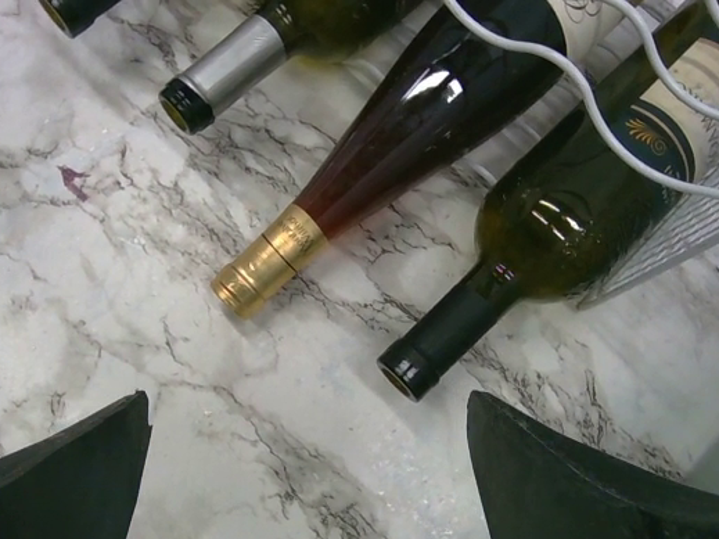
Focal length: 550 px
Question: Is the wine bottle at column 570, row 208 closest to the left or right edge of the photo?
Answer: right

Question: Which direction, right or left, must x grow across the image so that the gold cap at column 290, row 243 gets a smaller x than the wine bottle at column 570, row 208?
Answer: right

